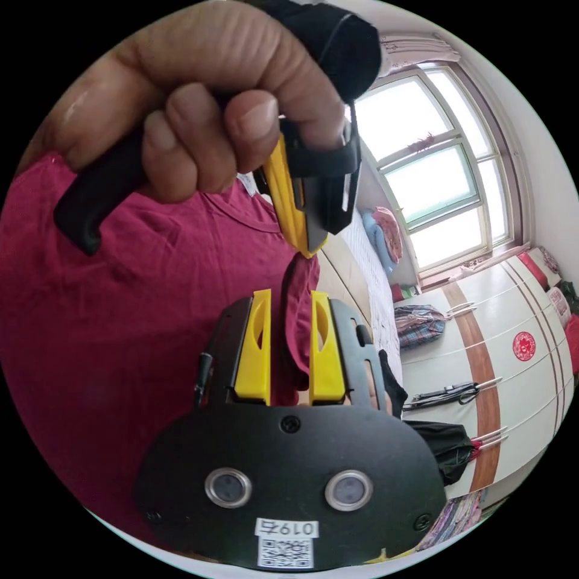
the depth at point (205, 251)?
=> 0.29 m.
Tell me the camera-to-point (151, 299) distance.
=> 0.19 m.
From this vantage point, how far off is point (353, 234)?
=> 1.77 m.
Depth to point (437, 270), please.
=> 3.58 m.
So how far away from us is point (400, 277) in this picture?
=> 4.00 m.
